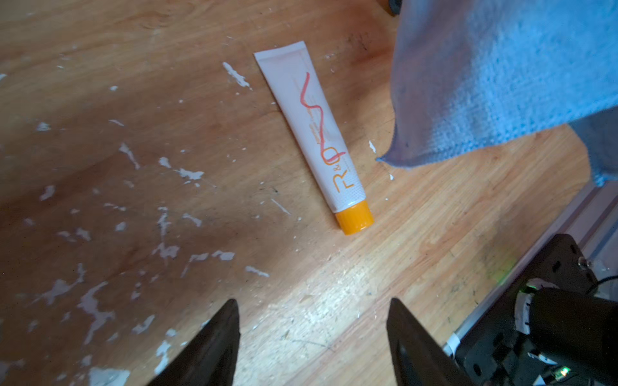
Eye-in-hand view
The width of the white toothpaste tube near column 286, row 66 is 0.038 meters.
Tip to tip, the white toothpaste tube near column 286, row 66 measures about 0.171 meters.
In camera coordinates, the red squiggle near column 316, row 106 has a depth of 0.188 meters.
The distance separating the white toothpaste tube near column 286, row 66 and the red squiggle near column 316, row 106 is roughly 0.046 meters.
